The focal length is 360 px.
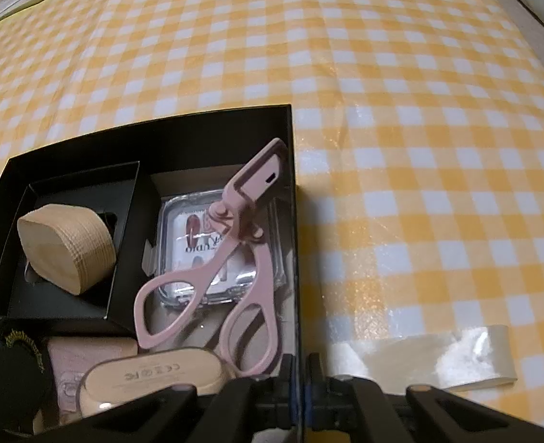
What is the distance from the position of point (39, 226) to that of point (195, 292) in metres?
0.094

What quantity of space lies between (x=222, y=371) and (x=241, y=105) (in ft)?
0.685

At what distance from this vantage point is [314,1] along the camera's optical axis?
1.136ft

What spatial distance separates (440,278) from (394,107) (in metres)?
0.142

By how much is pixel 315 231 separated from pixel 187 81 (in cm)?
19.0

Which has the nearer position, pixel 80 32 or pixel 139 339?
pixel 139 339

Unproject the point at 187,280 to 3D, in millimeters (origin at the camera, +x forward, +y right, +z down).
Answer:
(187, -45, 31)

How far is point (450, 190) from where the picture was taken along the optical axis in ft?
0.731

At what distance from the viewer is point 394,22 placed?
324 mm

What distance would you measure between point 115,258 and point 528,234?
259mm

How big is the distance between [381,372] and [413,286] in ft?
0.177

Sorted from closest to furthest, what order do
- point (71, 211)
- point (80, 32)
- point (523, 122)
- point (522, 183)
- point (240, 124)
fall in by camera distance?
point (71, 211), point (240, 124), point (522, 183), point (523, 122), point (80, 32)

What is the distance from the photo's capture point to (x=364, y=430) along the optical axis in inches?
2.47

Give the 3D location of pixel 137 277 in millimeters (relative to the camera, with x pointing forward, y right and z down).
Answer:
(191, -76, 29)

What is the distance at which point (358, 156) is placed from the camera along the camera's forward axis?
0.241 metres

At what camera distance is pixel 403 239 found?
8.15 inches

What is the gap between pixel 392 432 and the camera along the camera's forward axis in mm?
59

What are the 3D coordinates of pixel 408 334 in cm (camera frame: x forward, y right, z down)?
(17.6, 7.3, 6.0)

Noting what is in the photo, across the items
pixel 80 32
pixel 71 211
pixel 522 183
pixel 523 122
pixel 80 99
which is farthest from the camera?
pixel 80 32

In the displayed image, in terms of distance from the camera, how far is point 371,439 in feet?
0.189

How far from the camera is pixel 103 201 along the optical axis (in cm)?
21.0

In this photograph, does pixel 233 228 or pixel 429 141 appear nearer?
pixel 233 228

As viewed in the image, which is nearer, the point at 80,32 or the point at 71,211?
the point at 71,211
